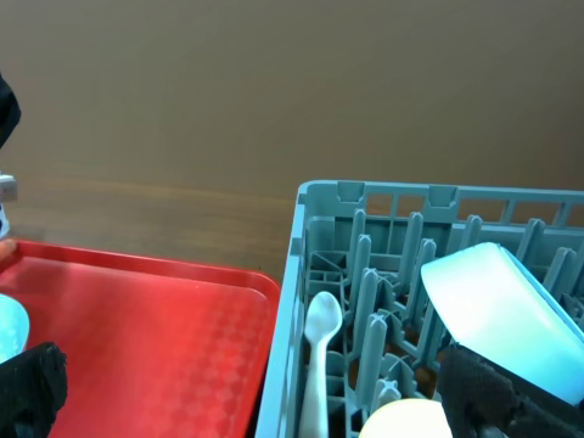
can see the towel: No
plain brown wall pixel: (230, 84)
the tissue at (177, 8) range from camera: No tissue visible
